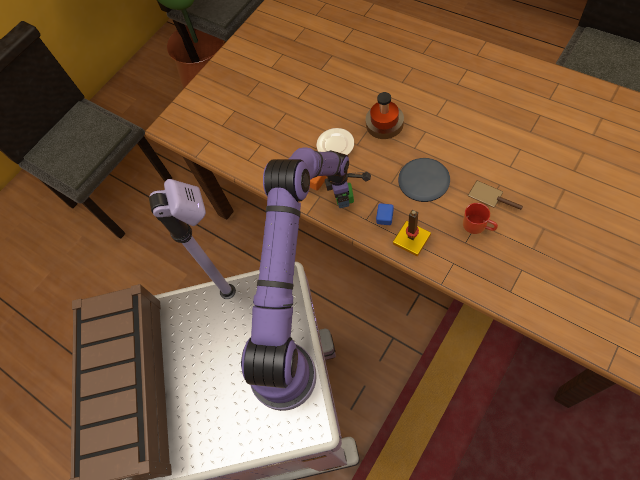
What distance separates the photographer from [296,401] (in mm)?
1427

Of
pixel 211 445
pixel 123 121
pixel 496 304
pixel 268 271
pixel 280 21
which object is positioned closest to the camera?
pixel 268 271

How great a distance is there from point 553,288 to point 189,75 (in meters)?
2.401

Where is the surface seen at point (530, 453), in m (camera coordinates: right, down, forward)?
(0.870, 0.883, 2.145)

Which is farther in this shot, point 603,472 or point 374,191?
point 603,472

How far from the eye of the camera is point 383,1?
3499mm

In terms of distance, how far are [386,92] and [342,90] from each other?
0.290 meters

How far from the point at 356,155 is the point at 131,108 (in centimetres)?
196.8

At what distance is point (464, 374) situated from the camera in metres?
2.330

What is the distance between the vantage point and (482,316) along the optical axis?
2.429 meters

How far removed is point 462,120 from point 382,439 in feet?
4.536

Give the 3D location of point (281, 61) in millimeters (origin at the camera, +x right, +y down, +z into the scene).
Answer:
(-170, -790, 2295)

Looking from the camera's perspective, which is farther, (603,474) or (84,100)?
(84,100)

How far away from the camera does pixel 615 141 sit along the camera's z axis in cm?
190.7

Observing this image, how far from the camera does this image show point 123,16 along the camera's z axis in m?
3.358

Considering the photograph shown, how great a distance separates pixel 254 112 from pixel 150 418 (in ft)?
4.282

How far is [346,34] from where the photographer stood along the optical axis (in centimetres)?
231.9

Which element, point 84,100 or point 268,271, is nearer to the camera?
point 268,271

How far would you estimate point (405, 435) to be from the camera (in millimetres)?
2240

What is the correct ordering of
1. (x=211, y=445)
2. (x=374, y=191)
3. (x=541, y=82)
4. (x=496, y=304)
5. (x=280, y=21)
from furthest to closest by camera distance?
(x=280, y=21) > (x=541, y=82) > (x=374, y=191) > (x=496, y=304) > (x=211, y=445)

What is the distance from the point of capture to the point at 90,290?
2.791 metres

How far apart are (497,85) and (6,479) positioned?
2.792m

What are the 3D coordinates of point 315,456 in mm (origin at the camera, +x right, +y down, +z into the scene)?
(-13, 619, 1483)
